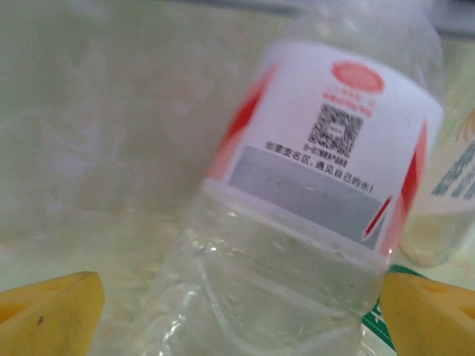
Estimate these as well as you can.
How much farther forward along the gripper's axis is the bottle @ (442, 215) than the fingertips? Roughly is fine. Answer: 54 mm
Operator question: is the bottle @ (442, 215) to the gripper's left in this view? (Y/N) Answer: N
